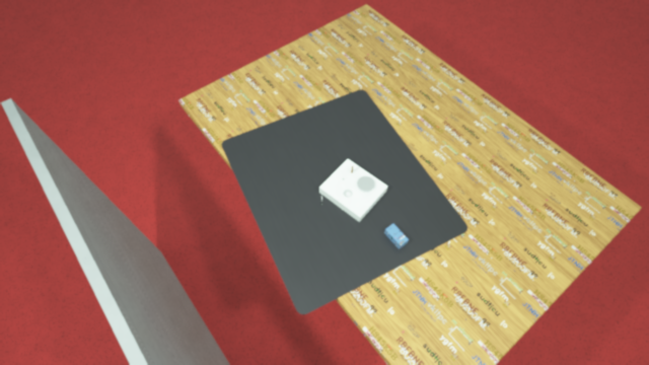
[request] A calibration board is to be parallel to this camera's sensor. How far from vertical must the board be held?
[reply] 59°.
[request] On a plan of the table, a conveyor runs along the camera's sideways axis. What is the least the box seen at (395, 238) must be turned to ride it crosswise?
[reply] 38°.
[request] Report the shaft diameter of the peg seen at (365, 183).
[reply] 4 centimetres.
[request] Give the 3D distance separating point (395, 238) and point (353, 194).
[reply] 14 centimetres.
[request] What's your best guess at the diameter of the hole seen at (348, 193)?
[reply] 2 centimetres.
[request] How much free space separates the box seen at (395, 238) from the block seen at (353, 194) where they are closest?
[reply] 6 centimetres.
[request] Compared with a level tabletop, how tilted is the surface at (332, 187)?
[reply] 1°.
